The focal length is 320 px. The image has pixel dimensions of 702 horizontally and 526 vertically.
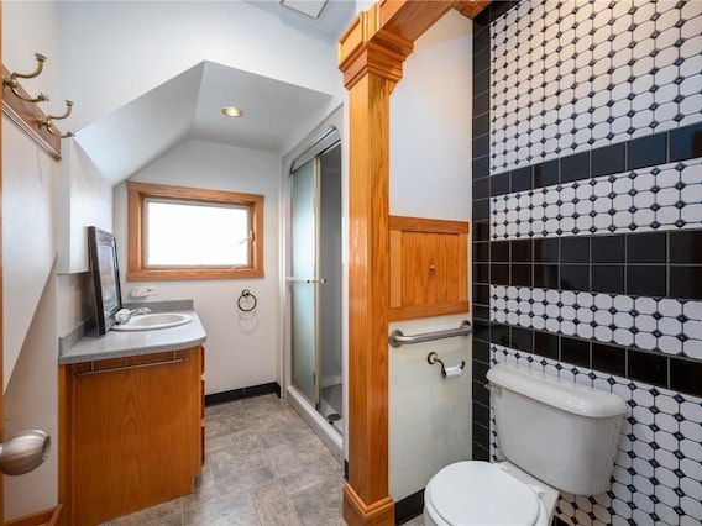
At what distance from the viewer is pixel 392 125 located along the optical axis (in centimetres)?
145

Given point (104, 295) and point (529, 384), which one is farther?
point (104, 295)

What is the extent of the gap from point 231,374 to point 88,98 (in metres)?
2.15

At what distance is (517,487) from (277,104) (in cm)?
226

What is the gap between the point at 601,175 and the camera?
120 cm

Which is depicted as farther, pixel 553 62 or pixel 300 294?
pixel 300 294

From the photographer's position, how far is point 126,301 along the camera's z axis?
2417 millimetres

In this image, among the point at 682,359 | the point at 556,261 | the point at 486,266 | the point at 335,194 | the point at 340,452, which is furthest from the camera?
the point at 335,194

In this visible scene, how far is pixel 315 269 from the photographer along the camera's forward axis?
2345 mm

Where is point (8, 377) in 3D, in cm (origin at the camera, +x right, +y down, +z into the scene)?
(-116, 39, 111)

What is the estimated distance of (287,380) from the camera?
2.75 metres

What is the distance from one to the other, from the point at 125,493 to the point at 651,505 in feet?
7.19

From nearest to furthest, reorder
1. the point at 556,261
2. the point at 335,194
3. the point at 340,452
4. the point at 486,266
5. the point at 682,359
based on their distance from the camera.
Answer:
1. the point at 682,359
2. the point at 556,261
3. the point at 486,266
4. the point at 340,452
5. the point at 335,194

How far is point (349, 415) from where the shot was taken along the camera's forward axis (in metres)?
1.52

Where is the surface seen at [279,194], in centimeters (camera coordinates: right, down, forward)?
(-63, -61, 288)

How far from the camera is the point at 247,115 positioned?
85.4 inches

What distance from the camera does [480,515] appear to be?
39.6 inches

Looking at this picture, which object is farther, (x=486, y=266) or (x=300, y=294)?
(x=300, y=294)

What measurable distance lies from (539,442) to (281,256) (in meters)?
2.25

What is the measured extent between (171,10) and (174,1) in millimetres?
45

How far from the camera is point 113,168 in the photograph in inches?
79.3

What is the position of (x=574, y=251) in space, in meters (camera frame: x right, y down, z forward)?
(0.92, -0.05, 1.29)

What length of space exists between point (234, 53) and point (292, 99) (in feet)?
1.28
